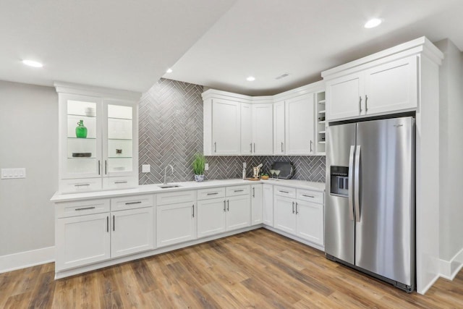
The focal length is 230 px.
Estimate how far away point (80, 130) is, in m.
3.07
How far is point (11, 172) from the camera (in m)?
2.94
